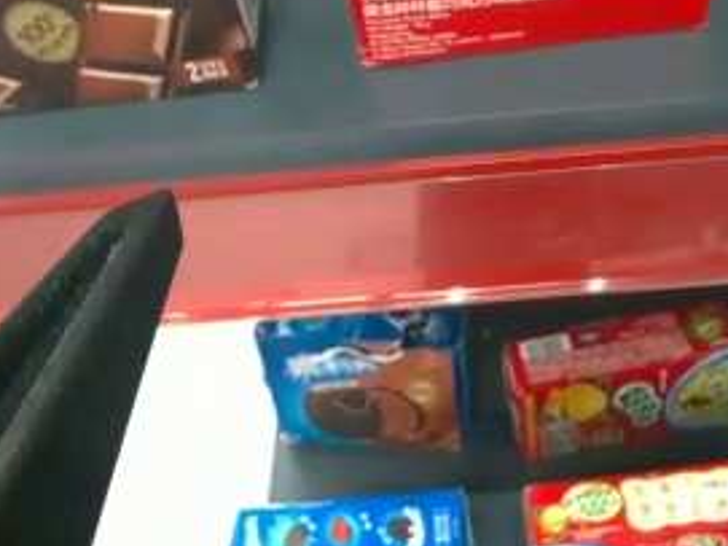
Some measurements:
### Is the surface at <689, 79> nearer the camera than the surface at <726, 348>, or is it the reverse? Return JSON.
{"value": "surface at <689, 79>"}

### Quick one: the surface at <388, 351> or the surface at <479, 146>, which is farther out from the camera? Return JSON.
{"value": "surface at <388, 351>"}

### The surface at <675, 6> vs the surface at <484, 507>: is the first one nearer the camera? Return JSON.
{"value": true}

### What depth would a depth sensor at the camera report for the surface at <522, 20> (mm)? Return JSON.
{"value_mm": 268}

